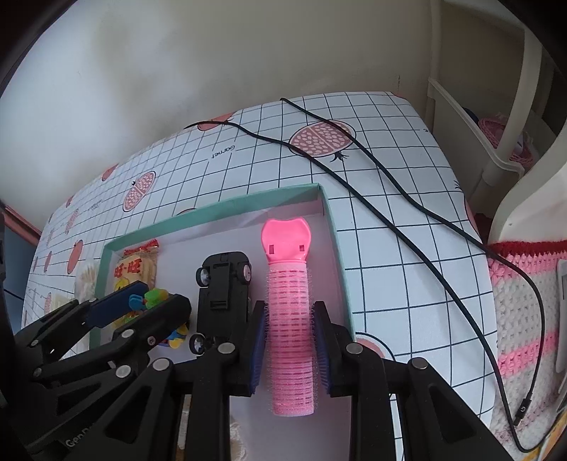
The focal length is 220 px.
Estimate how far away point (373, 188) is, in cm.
16.0
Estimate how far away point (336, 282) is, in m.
0.133
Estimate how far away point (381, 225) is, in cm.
14.6
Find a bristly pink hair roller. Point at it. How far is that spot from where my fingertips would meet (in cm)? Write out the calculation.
Where the fingertips would meet: pixel (288, 310), depth ≈ 12.9 cm
Bristly pink hair roller: pixel (286, 240), depth ≈ 11.7 cm
Ahead = object depth - fingertip depth = 11.7 - 12.9 = -1.2 cm
Right of the fingertips ≈ -0.1 cm
Down from the fingertips ≈ -4.1 cm
Total distance = sqrt(ahead^2 + right^2 + down^2) = sqrt((-1.2)^2 + (-0.1)^2 + (-4.1)^2) = 4.3 cm
